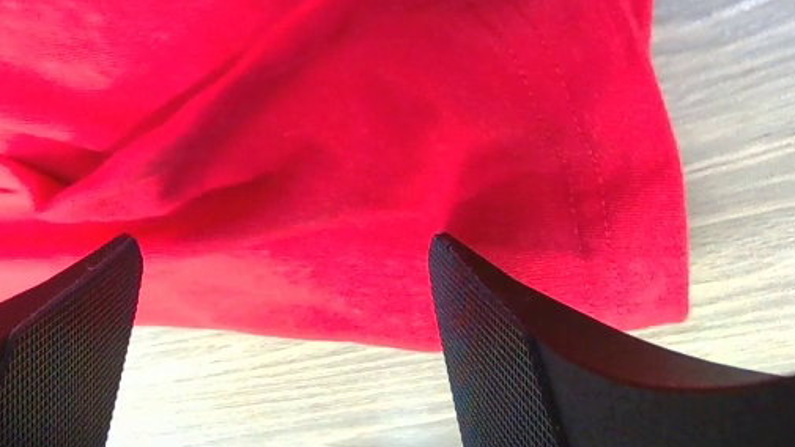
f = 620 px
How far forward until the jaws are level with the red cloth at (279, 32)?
21mm.
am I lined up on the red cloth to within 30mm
Nope.
